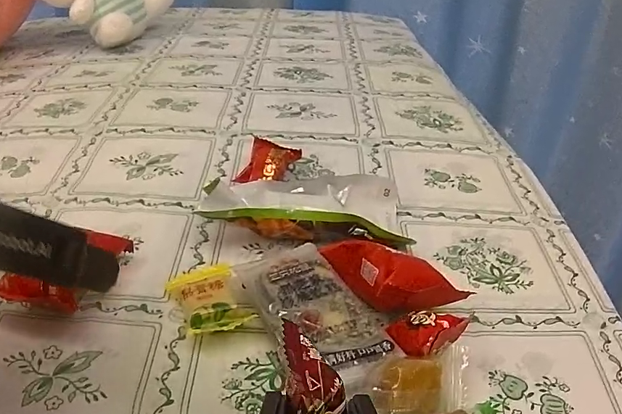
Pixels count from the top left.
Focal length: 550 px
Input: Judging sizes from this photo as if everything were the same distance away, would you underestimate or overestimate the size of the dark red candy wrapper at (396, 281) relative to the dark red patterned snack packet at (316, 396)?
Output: underestimate
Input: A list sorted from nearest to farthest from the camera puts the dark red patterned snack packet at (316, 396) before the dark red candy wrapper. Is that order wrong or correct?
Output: correct
